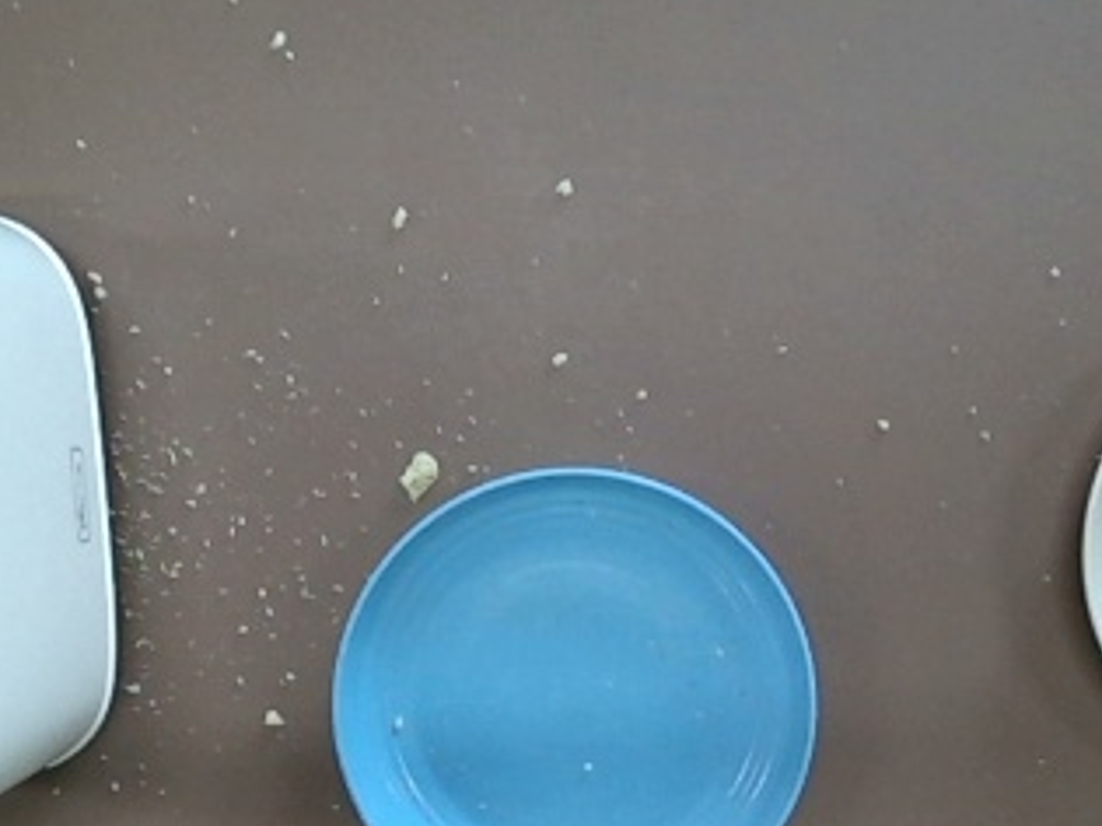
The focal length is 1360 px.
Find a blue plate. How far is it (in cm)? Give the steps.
Pixel: (575, 663)
Edges: (334, 705), (813, 705)
Span in pixels = 813 - 334 = 479 px
True span ~ 19.7 cm
Depth = focal length * true span / span in pixels = 1360 * 19.7 / 479 = 55.9 cm
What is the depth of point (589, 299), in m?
0.558
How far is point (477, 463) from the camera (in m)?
0.567
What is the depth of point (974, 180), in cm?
54.8
